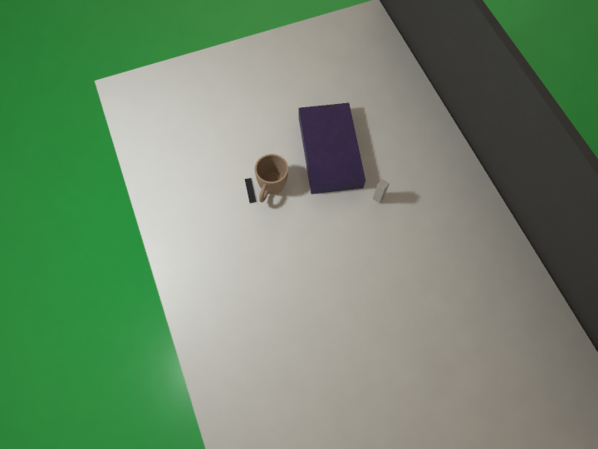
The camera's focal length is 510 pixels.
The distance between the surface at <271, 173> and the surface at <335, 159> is 0.155 m.
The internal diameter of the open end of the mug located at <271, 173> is 0.067 m.
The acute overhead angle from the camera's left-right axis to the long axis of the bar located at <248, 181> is 77°.
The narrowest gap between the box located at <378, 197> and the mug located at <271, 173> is 0.201 m.
